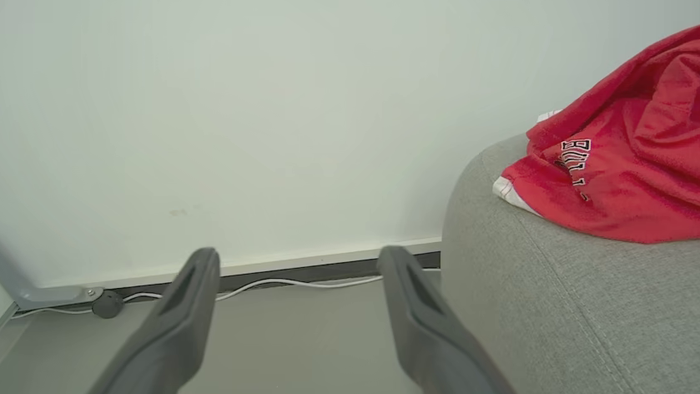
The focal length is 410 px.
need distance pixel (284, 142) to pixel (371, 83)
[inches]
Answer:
Close to 6.0 in.
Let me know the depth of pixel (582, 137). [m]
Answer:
It's roughly 0.344 m from the lens.
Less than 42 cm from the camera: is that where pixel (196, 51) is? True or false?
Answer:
False.
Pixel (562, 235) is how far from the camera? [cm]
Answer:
Around 32.9 cm.
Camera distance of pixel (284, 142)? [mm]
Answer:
Roughly 637 mm from the viewpoint.
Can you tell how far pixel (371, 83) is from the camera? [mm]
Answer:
602 mm, roughly.
